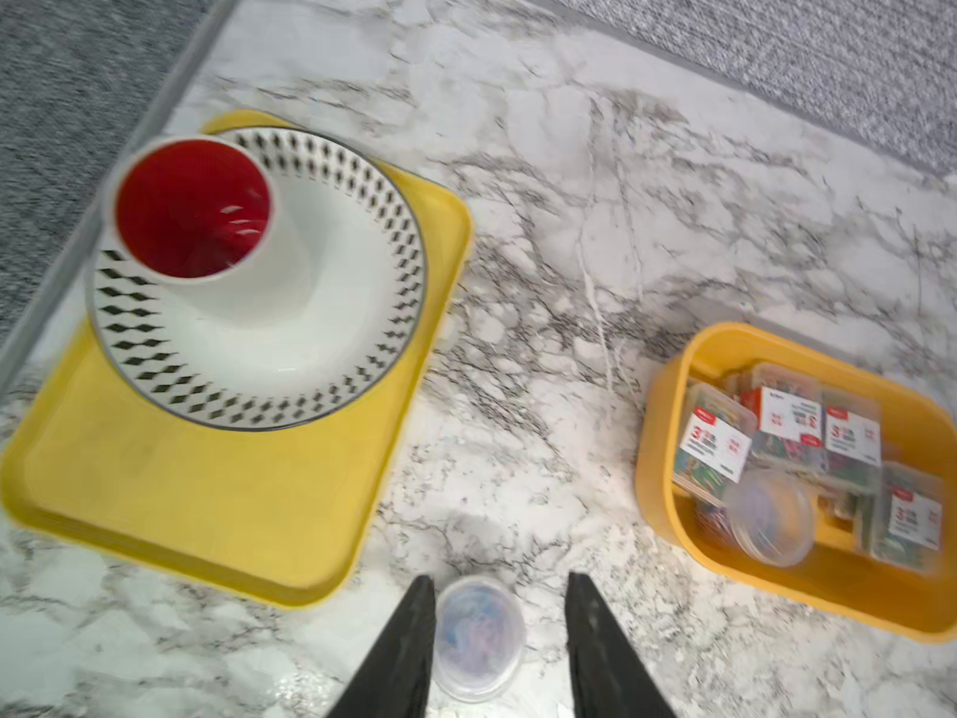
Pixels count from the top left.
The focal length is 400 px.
- How far must I push the gripper forward so the fingertips line up with the loose tub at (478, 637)?
A: 76 millimetres
B: 37 millimetres
C: 157 millimetres
D: 18 millimetres
- A
- What movement along the gripper's own three axes takes its tips to the red-lined cup?
A: 184 millimetres left / 58 millimetres down / 194 millimetres forward
B: 184 millimetres right / 58 millimetres down / 194 millimetres forward
C: 184 millimetres left / 58 millimetres up / 194 millimetres forward
D: 184 millimetres right / 58 millimetres up / 194 millimetres forward
- C
- If the gripper moves 510 millimetres in the direction it points, is it still short of the patterned white bowl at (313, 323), or not?
A: No
B: Yes
- A
- What is the remaining forward travel for the fingers to reach the flat yellow tray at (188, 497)?
A: 67 millimetres
B: 132 millimetres
- B
- Figure out whether the flat yellow tray lies left or right of the hand.
A: left
B: right
- A
- Camera view: the loose tub left or right of the gripper?
A: right
B: left
- B
